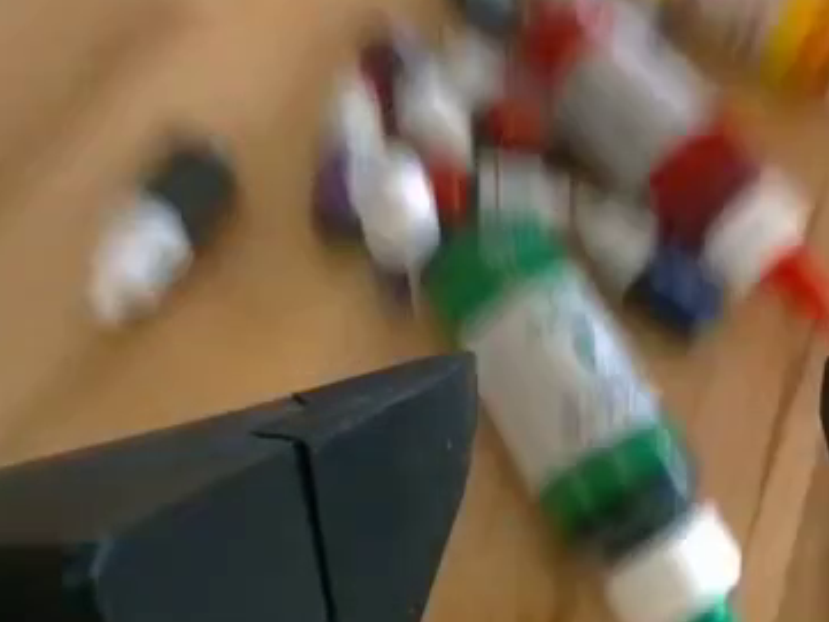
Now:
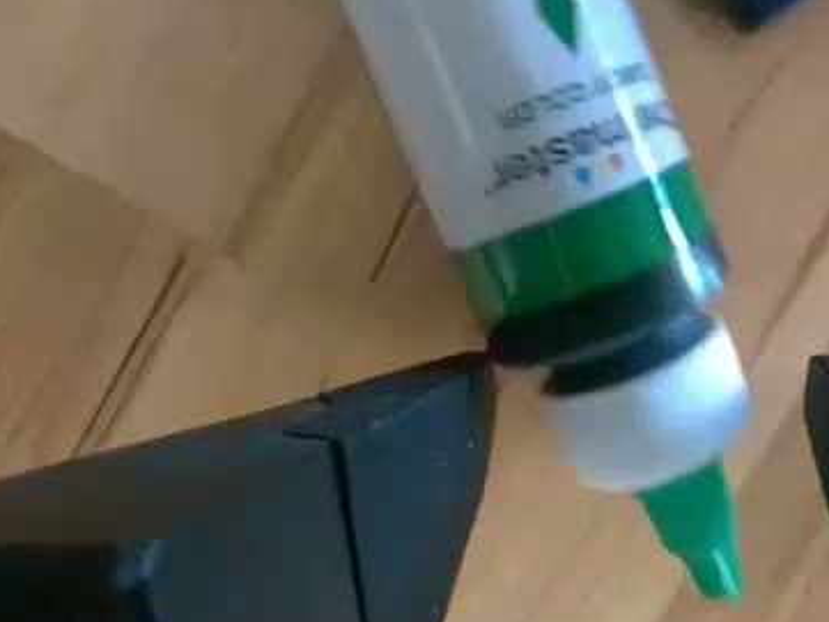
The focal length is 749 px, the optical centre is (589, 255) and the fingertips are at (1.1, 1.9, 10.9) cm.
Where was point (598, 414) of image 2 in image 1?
[638, 578]
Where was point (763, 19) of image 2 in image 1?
[694, 342]
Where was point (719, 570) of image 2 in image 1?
out of view
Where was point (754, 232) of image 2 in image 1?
[721, 461]
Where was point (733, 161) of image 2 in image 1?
[699, 423]
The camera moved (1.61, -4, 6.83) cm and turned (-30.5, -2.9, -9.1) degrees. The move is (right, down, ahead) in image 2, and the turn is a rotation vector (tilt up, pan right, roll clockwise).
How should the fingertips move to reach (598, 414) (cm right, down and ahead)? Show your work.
In image 1: (638, 578)
Lens distortion: small
With the camera's turn undone = (638, 578) rotated by (30.5, 2.9, 9.1) degrees = (654, 169)
Shift in y = 169 - 414 = -245 px
Pixels from centre = 169 - 255 = -86 px
Depth = (focal length * move down - pixels from centre * move ahead) / shift = (749 * (-4) - (-86) * 6.83) / (-245) = (-2996 - (-587.38)) / (-245) = -2408.62 / (-245) = 9.8 cm
Right of the camera = (x - centre x) * depth / focal length = (598 - 589) * 9.8 / 749 = 0.1 cm
Down from the camera = (y - centre y) * depth / focal length = (414 - 255) * 9.8 / 749 = 2.1 cm
Offset = (right, down, depth) - fingertips = (0.1, 2.1, 9.8) - (1.1, 1.9, 10.9) = (-1.0, 0.2, -1.1) cm
Between the fingers? yes
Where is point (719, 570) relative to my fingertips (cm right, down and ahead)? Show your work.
In image 1: out of view, so can't triangulate
Depth: about 10.5 cm
Right of the camera = (x - centre x) * depth / focal length = (719 - 589) * 10.5 / 749 = 1.8 cm
Down from the camera = (y - centre y) * depth / focal length = (570 - 255) * 10.5 / 749 = 4.4 cm
Offset = (right, down, depth) - fingertips = (1.8, 4.4, 10.5) - (1.1, 1.9, 10.9) = (0.7, 2.5, -0.4) cm
Between the fingers? no
